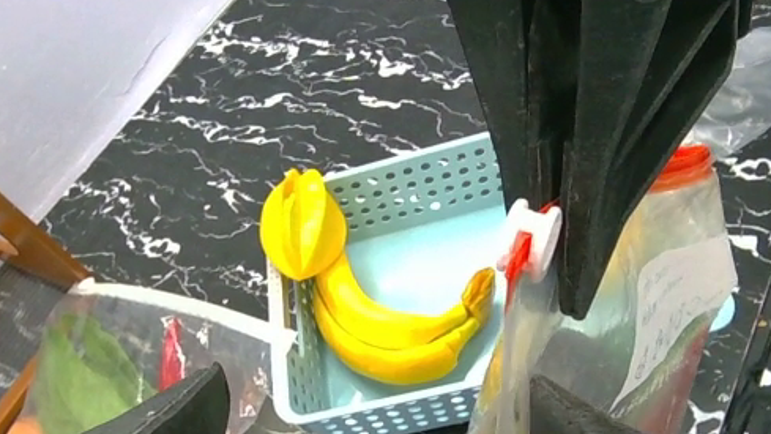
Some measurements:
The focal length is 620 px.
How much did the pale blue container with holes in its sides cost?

The photo can't show its price.

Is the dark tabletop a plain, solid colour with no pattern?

No, it has white marble-like veins running across it.

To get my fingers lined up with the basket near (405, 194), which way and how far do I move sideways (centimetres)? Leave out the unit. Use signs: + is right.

2.3

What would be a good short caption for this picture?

Gripper holding a clear bag near yellow fruit in a basket

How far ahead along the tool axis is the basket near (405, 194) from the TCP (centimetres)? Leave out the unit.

33.3

